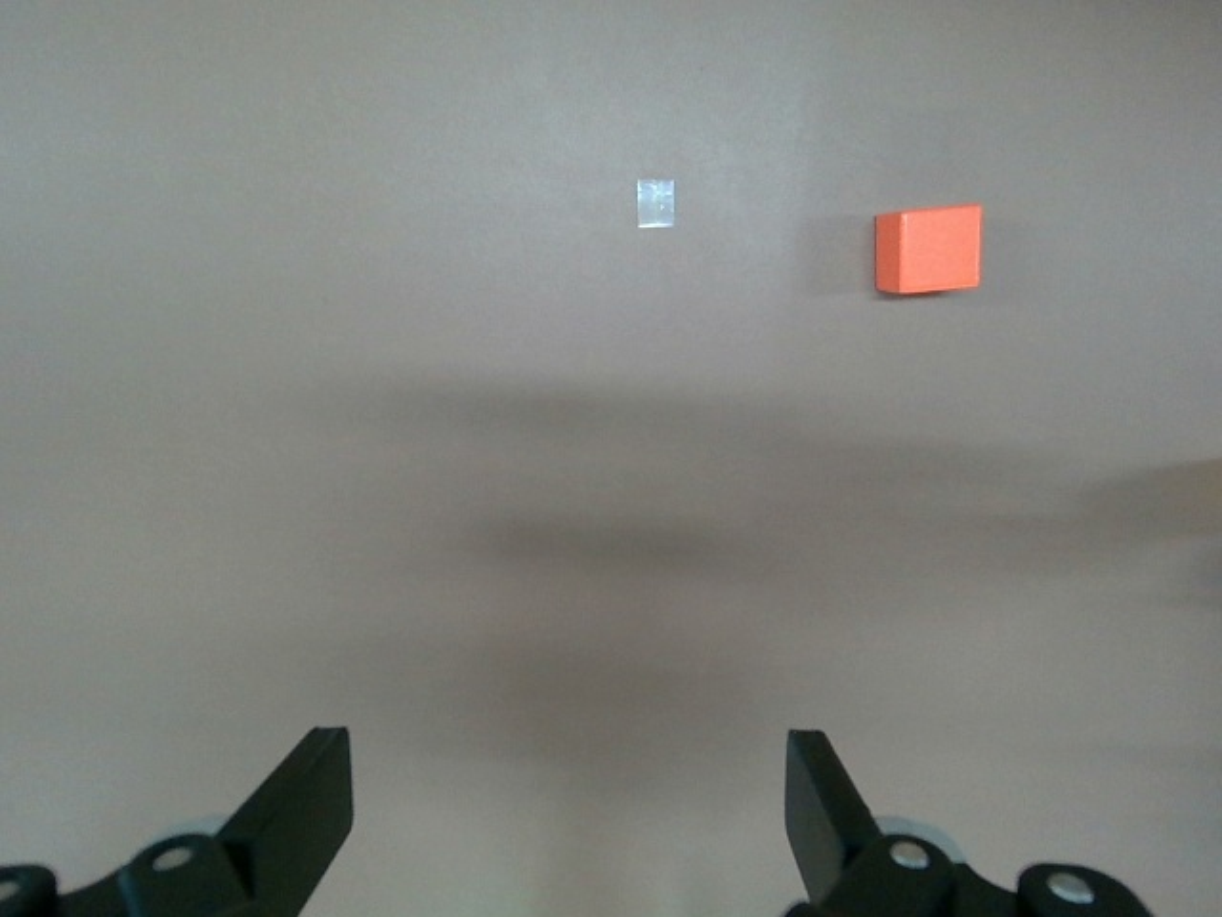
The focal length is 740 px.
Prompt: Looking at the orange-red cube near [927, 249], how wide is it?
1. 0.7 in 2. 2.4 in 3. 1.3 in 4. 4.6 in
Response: 2

